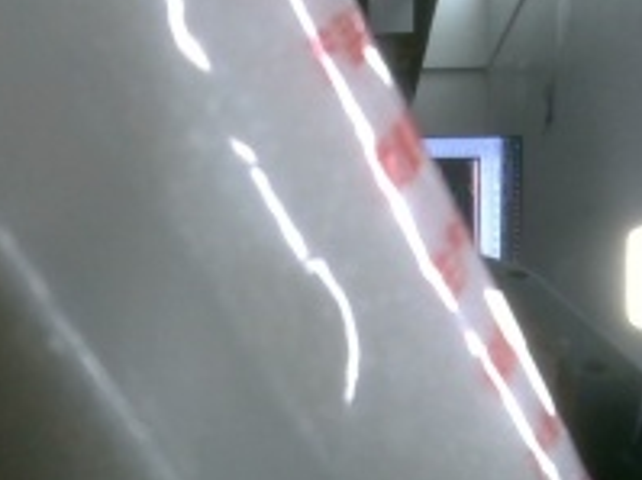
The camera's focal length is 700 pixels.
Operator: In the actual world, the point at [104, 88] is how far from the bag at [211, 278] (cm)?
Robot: Approximately 1.6cm.
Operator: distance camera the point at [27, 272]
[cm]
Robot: Approximately 4.9cm.
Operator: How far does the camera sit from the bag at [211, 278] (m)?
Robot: Approximately 0.053m.
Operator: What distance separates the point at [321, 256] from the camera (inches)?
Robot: Approximately 2.2in.
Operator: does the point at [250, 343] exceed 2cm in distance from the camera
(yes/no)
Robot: Yes.
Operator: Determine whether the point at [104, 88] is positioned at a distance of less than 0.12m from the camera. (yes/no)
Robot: Yes.
